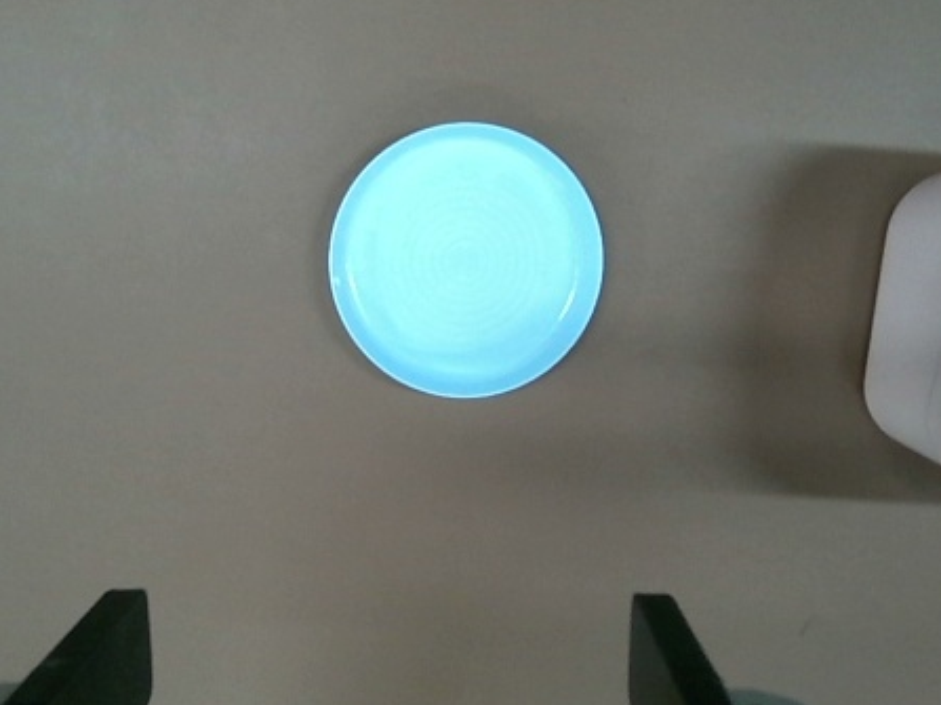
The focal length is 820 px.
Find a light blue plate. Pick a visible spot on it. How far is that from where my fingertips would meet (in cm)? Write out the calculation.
Where the fingertips would meet: pixel (389, 639), depth ~ 16.4 cm
Light blue plate: pixel (468, 236), depth ~ 56.3 cm
Forward = object depth - fingertip depth = 56.3 - 16.4 = 39.9 cm
Right of the fingertips ~ 3.0 cm
Down from the fingertips ~ -12.7 cm
Straight-line distance = sqrt(forward**2 + right**2 + down**2) = sqrt(39.9**2 + 3.0**2 + (-12.7)**2) = 42.0 cm
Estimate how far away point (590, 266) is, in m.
0.561
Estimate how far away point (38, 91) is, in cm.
53.7
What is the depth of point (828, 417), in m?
0.602
